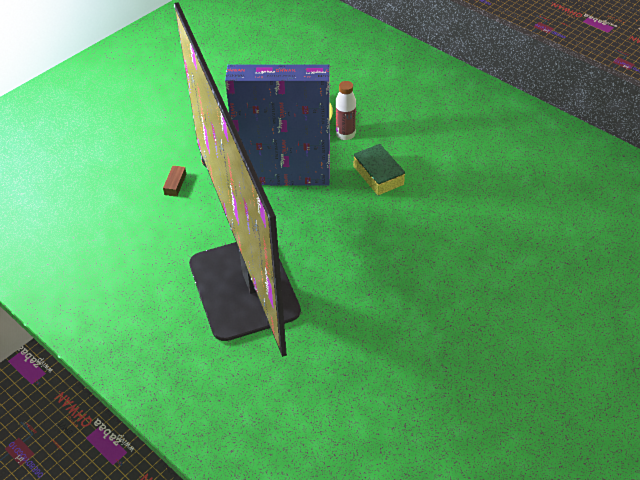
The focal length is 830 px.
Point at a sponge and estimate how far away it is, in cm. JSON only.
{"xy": [379, 169], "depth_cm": 175.4}
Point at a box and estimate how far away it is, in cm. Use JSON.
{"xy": [283, 120], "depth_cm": 164.4}
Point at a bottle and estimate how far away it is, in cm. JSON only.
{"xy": [345, 111], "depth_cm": 181.1}
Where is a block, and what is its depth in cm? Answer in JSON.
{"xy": [174, 181], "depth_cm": 176.3}
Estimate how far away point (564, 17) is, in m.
3.59
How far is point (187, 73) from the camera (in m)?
1.50
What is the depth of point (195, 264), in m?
1.63
